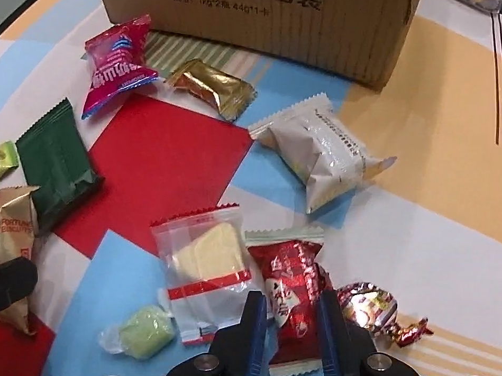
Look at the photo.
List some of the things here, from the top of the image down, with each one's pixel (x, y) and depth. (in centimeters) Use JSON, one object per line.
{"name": "white snack packet", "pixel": [308, 135], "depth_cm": 14.8}
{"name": "dark green snack packet", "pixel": [53, 156], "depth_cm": 16.3}
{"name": "clear plastic snack packet", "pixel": [207, 262], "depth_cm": 14.0}
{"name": "green wrapped candy", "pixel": [150, 329], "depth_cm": 13.1}

